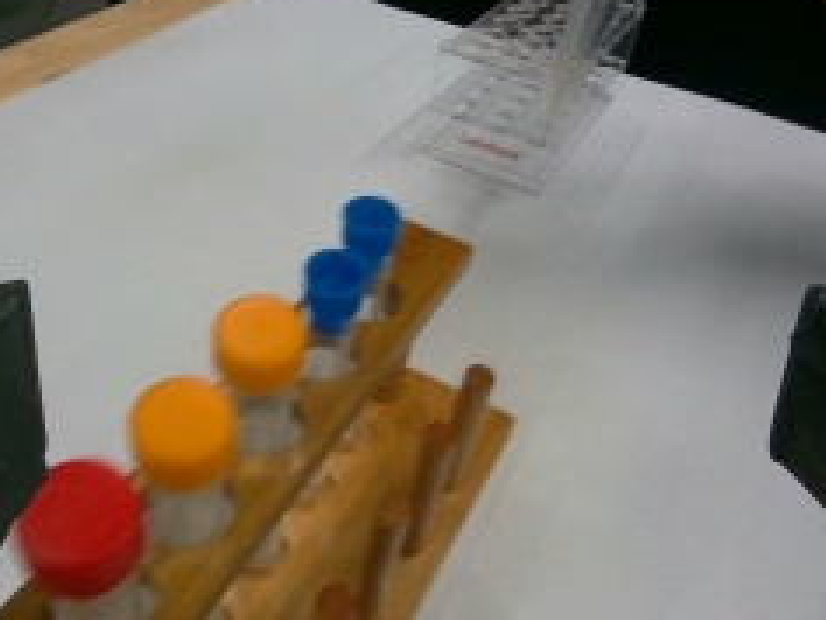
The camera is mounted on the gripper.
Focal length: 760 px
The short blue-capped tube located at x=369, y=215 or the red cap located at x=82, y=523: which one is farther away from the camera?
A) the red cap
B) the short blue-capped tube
B
